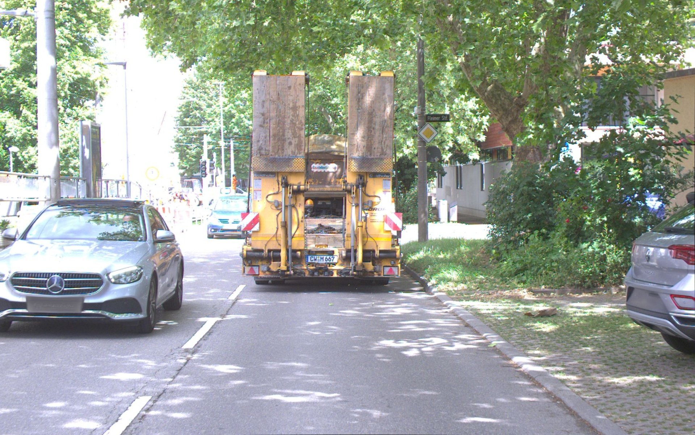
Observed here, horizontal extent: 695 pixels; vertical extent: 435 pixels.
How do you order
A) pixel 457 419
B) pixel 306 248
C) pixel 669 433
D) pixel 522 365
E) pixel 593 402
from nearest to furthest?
pixel 669 433, pixel 457 419, pixel 593 402, pixel 522 365, pixel 306 248

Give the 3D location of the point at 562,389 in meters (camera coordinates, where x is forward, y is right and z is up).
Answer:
(9.99, 1.75, -1.41)

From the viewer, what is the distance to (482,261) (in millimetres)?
23247

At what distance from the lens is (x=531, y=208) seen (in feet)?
75.2

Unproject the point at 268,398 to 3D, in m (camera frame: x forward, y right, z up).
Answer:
(9.79, -0.61, -1.45)

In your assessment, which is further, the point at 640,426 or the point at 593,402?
the point at 593,402

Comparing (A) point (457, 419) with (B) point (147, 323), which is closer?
(A) point (457, 419)

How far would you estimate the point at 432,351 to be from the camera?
500 inches

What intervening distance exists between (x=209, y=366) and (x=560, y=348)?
3.66 m

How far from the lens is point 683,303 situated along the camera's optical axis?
32.8 ft

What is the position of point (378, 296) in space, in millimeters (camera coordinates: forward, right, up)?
(19960, 536, -1326)

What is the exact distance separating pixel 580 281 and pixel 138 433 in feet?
37.7

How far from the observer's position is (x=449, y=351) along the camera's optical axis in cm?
1273

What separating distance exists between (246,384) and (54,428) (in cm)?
237

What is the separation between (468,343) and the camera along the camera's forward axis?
13.5m

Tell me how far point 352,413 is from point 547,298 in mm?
9777

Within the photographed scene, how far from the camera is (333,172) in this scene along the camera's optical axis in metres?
30.4

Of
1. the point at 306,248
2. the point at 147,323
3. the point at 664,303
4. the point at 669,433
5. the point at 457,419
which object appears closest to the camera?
the point at 669,433

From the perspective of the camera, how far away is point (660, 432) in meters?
8.40

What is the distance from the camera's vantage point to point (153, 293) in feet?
45.6

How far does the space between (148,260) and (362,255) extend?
19.3ft

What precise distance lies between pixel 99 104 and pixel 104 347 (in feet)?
212
